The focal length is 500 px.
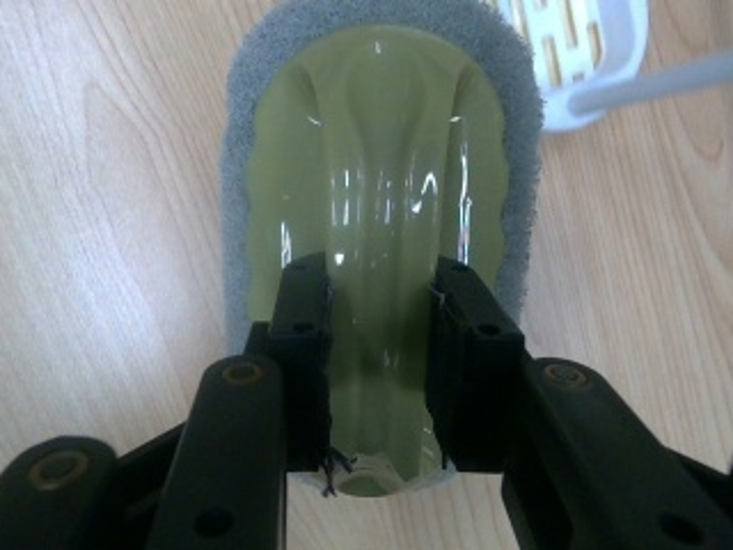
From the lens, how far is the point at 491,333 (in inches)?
3.15

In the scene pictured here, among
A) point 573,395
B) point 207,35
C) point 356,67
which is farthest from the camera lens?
point 207,35

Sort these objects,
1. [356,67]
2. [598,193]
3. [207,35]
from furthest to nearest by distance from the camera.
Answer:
[598,193] → [207,35] → [356,67]

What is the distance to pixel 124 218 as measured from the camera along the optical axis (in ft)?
0.552

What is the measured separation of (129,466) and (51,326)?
136 mm

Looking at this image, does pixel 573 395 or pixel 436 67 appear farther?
pixel 436 67

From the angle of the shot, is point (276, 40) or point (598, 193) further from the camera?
point (598, 193)

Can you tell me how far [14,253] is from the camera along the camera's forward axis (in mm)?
162

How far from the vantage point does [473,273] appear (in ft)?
0.317

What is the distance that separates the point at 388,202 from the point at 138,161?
0.374 feet

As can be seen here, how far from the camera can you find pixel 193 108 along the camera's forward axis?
0.549ft

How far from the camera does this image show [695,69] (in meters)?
0.128

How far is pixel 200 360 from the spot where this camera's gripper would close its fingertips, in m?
0.097

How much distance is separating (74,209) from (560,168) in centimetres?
18.2

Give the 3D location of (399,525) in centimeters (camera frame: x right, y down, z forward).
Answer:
(1.4, 10.8, 21.6)

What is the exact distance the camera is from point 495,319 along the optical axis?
8.1 centimetres

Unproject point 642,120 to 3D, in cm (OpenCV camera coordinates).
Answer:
(10.9, -6.2, 20.7)

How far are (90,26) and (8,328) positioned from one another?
0.108 meters

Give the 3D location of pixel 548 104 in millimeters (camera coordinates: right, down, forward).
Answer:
(62, -59, 177)

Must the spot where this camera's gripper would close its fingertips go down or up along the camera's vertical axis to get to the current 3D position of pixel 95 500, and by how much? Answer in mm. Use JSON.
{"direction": "down", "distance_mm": 18}

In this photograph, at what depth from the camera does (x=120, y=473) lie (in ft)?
0.191

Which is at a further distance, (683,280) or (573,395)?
(683,280)

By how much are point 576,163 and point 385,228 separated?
0.141 metres

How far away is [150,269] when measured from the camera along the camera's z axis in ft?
0.568

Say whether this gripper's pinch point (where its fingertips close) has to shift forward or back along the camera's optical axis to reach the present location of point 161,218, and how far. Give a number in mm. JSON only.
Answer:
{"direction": "forward", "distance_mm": 58}

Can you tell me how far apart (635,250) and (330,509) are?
167 millimetres

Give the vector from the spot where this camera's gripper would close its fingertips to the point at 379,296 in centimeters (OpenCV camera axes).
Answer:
(0.3, -0.2, -1.9)
